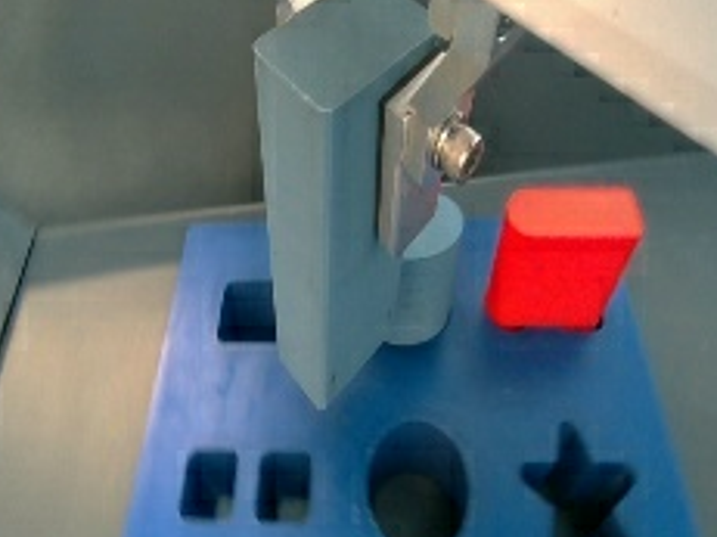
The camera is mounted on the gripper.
(1) How much jaw opening does the block @ (x=563, y=252) require?
Solution: 52 millimetres
(2) Guess how far the block @ (x=563, y=252) is from the lens.
Solution: 197 millimetres
